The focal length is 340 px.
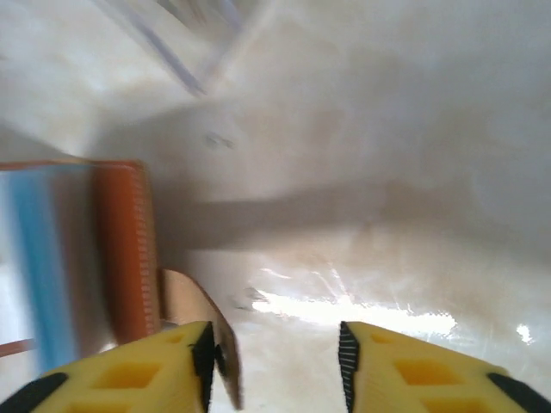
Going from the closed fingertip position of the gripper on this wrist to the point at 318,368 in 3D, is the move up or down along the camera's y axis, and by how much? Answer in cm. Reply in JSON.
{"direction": "down", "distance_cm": 3.6}

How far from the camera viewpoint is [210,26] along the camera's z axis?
5.53 inches

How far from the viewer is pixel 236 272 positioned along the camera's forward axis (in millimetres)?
158

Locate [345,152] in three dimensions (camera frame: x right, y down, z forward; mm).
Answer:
(27, -22, 131)

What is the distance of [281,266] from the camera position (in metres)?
0.149

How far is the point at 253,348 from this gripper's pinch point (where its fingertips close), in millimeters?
77

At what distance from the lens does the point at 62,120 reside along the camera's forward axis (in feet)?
0.586

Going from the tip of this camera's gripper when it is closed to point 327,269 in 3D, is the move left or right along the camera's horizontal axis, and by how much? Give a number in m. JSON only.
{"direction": "right", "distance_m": 0.021}

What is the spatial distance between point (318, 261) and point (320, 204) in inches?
0.96

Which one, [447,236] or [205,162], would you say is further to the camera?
[205,162]

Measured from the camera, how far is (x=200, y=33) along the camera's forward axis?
14.3cm

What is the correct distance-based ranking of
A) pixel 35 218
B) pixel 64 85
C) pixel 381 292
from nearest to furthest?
pixel 35 218 → pixel 381 292 → pixel 64 85

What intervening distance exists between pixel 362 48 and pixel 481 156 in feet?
0.185

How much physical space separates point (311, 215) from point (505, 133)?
0.074 meters

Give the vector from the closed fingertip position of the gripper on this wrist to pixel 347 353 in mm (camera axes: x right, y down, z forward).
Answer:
(18, 3, -4)

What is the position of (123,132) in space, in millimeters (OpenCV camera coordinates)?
(-75, -39, 166)

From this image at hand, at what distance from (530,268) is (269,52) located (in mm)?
124

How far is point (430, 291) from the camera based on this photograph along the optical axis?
0.129m

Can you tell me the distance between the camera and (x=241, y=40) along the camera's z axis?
0.449 ft

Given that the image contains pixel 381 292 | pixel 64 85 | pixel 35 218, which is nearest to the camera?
pixel 35 218

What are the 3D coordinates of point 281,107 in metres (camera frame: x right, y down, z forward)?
(0.003, -0.041, 0.136)

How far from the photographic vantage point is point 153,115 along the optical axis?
6.23 inches

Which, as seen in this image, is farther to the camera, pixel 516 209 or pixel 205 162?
pixel 205 162

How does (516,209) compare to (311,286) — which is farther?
(311,286)

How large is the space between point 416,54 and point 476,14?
0.021 metres

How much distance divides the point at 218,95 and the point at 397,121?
7.4 cm

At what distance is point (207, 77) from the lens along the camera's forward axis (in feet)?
0.476
